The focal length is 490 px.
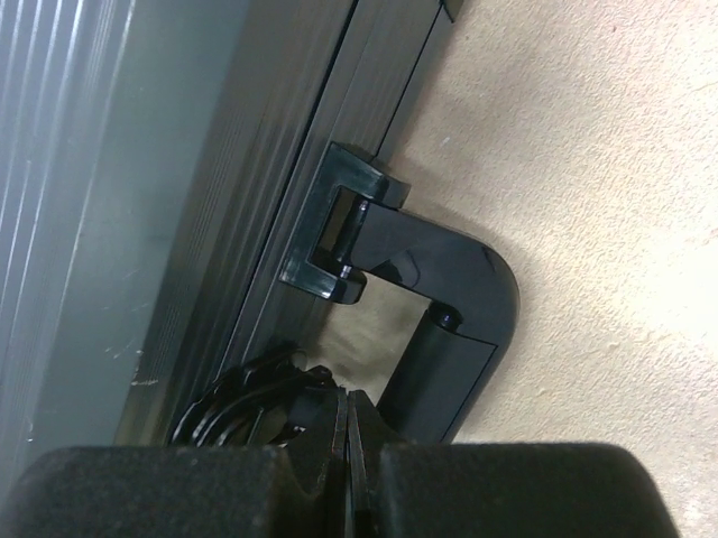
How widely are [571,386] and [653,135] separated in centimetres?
7.4

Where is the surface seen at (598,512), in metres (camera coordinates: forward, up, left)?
(0.031, -0.016, -0.015)

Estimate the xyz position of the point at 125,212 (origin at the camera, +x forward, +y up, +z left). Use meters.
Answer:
(0.081, 0.009, 0.039)

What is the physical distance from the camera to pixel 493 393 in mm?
155

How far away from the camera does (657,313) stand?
0.133 metres

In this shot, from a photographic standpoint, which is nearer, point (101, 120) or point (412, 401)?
point (101, 120)

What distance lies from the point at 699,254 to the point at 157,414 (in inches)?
5.54

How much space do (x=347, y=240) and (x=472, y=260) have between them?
0.111ft

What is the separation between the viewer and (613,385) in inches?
5.52

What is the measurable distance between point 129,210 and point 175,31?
0.095 ft

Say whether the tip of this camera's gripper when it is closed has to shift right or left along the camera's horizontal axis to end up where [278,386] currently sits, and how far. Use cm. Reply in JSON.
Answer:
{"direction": "left", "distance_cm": 1.9}

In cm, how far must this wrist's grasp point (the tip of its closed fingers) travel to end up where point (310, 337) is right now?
2.7

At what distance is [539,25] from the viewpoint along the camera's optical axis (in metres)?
0.137

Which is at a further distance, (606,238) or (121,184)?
(606,238)

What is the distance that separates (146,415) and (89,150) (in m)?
0.057

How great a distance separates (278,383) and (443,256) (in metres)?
0.059

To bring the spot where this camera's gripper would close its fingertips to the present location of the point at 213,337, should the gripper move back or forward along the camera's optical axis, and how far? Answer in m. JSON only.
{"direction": "back", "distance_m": 0.035}

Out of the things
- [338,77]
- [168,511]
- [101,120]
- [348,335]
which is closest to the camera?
[168,511]

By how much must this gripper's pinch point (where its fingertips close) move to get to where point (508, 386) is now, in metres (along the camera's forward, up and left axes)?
(0.007, 0.001, -0.051)

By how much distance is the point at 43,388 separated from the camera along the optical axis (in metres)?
0.090

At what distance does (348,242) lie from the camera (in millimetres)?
119

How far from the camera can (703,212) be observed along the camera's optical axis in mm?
126

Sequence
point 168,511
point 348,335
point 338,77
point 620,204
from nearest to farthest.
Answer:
point 168,511, point 338,77, point 620,204, point 348,335

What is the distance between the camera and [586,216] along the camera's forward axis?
0.453 ft

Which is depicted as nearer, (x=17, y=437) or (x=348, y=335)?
(x=17, y=437)

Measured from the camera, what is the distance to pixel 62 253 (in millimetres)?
83

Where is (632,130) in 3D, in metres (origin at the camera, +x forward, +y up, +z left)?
(0.131, 0.037, -0.073)
